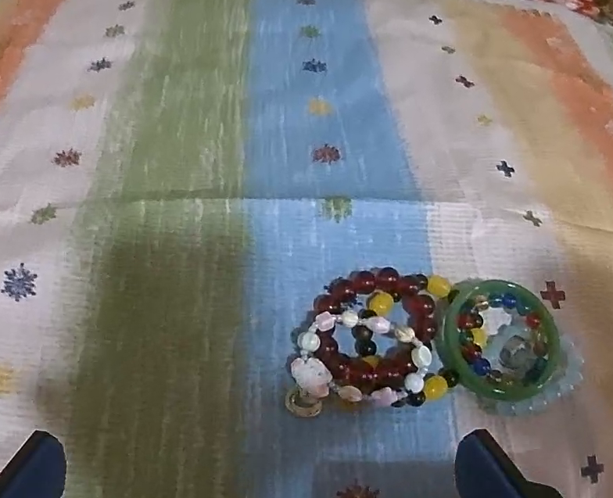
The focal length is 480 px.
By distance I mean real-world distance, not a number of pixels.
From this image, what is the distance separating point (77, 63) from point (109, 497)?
0.373 metres

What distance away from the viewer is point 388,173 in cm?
33.5

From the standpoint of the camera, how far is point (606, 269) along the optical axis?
0.309m

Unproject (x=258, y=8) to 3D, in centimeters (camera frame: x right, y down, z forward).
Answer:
(-4.5, -25.7, 46.5)

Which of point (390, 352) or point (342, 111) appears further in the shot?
point (342, 111)

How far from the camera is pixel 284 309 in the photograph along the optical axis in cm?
26.5

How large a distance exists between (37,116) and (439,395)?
14.23 inches

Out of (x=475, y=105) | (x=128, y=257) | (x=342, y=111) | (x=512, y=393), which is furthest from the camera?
(x=475, y=105)

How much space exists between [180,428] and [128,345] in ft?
0.177

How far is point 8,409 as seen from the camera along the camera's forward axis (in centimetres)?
20.6

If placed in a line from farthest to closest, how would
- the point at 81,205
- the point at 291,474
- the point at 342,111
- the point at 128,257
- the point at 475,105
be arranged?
the point at 475,105, the point at 342,111, the point at 81,205, the point at 128,257, the point at 291,474

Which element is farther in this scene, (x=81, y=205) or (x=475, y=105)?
(x=475, y=105)

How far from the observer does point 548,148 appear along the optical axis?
0.382 meters

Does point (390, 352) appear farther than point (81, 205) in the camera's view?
No

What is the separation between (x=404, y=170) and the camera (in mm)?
338

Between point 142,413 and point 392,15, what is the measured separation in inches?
18.64

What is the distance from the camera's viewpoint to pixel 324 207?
30.7cm

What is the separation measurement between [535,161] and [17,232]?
396 millimetres

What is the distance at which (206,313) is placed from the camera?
0.258m

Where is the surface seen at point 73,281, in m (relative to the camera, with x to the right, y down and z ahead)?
(-0.135, 0.017, 0.257)

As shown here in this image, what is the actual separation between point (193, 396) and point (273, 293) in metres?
0.074

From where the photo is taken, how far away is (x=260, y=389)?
23.6 cm

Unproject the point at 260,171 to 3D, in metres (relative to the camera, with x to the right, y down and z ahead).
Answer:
(-0.030, -0.053, 0.325)
